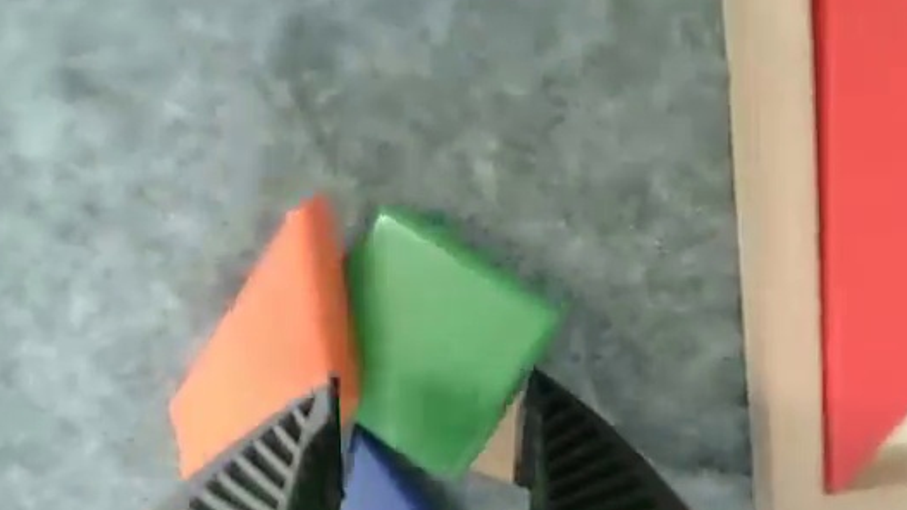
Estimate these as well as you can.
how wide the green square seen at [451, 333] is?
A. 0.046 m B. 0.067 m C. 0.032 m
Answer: C.
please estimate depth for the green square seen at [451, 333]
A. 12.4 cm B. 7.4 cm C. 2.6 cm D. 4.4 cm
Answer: A.
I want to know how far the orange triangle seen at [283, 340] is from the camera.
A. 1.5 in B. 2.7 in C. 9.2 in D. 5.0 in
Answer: D.
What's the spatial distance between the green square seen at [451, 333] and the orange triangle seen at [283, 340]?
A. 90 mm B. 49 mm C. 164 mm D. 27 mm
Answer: D.
